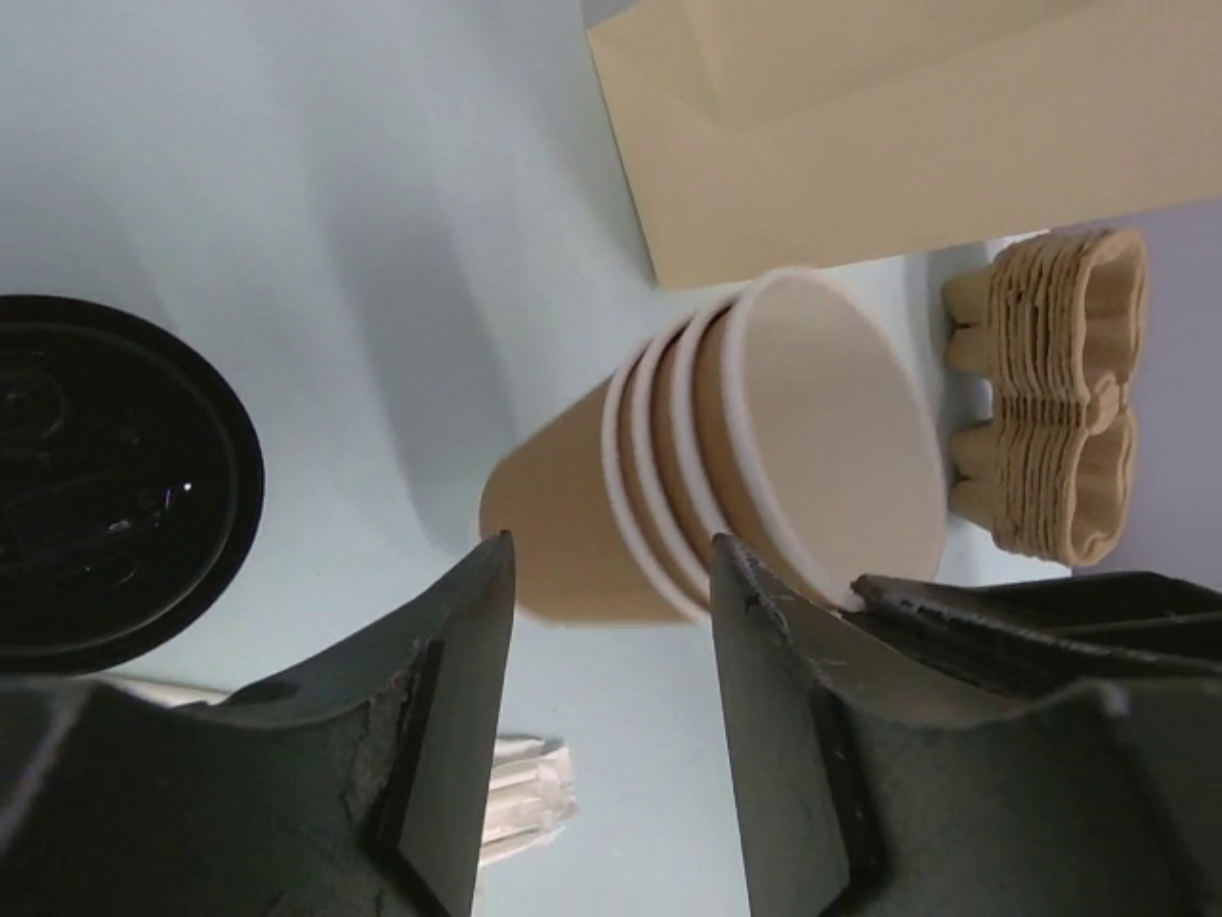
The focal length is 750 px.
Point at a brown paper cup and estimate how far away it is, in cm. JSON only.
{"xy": [579, 572], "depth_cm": 21.4}
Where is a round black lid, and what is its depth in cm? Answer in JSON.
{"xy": [128, 444], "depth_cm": 19.3}
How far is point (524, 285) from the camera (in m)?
0.293
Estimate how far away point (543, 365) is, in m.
0.303
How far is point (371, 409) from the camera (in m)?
0.259
